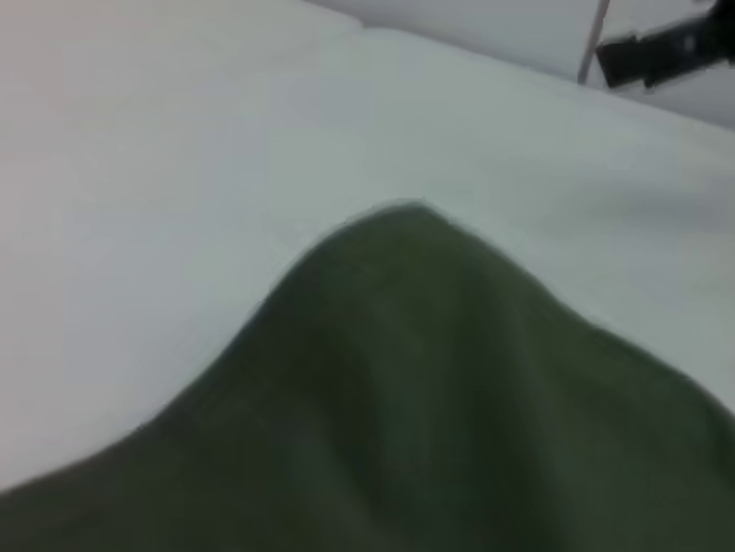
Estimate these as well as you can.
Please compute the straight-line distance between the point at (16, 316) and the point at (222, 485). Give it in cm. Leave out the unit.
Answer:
12
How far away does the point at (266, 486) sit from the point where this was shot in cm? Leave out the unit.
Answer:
29
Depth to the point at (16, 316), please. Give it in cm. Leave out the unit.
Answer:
36
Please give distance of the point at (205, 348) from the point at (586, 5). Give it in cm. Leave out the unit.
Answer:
50
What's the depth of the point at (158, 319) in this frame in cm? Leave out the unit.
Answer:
37
